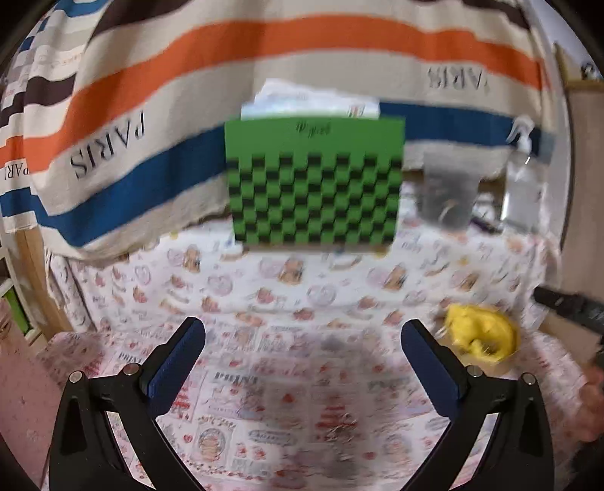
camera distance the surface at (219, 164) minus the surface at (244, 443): 12.1 cm
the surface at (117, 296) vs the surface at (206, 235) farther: the surface at (117, 296)
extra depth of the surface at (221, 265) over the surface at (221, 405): 8.9 cm
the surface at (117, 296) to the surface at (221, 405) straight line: 29.1 cm
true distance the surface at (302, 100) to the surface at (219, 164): 13.0 cm
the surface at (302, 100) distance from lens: 21.8 cm
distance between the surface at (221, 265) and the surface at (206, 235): 4.2 cm
